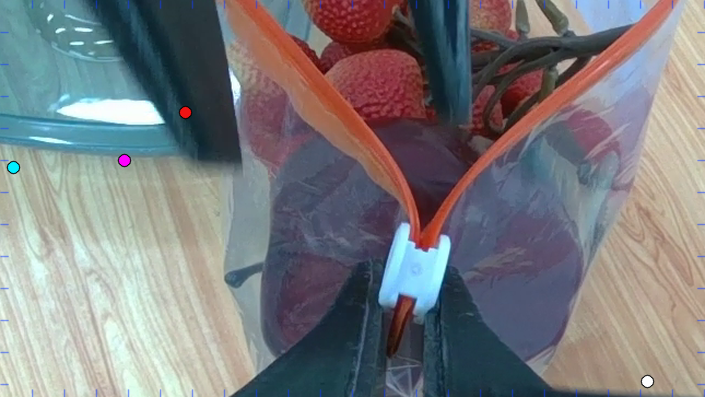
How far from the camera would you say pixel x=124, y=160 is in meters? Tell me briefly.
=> Pixel x=124, y=160 sits about 0.392 m away.
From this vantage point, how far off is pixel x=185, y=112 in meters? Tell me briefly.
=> The camera is 0.096 m from pixel x=185, y=112.
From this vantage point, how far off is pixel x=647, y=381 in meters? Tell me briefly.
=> About 0.373 m.
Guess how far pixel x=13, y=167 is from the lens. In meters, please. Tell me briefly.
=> Estimated at 0.386 m.
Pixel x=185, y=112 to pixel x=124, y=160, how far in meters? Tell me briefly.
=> They're about 0.313 m apart.
